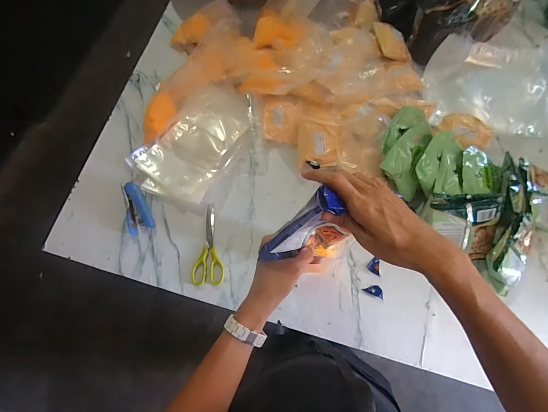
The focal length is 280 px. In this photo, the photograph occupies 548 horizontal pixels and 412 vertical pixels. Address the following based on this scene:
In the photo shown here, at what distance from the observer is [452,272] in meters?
0.26

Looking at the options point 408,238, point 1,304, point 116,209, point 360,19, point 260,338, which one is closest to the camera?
point 408,238

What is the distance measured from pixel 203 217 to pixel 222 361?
0.39 metres

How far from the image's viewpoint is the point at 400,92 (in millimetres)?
695

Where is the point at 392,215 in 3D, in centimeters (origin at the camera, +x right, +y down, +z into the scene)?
(11.6, 0.9, 27.7)

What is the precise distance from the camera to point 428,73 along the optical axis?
745mm

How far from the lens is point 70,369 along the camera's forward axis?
116.7 centimetres

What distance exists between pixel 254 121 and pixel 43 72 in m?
1.23

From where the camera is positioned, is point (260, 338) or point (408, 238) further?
point (260, 338)

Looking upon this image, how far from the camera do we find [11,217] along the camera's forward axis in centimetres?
133.1

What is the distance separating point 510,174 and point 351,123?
1.108 ft

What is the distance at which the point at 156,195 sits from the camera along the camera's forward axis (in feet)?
2.20

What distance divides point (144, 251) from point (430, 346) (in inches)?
25.29

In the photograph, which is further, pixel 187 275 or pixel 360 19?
pixel 360 19

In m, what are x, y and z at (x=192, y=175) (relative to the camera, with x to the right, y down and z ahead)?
(-0.197, -0.072, 0.681)

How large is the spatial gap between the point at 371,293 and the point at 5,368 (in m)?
1.44

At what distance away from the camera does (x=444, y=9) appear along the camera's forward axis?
0.68m

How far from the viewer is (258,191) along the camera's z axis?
67.7 centimetres

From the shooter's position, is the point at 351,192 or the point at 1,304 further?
the point at 1,304

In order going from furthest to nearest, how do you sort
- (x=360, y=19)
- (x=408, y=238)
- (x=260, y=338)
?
(x=360, y=19)
(x=260, y=338)
(x=408, y=238)

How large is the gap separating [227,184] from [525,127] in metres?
0.76

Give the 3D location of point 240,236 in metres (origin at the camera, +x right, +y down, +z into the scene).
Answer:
(-0.077, 0.071, 0.650)

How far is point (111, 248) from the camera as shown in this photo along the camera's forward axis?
2.107 feet
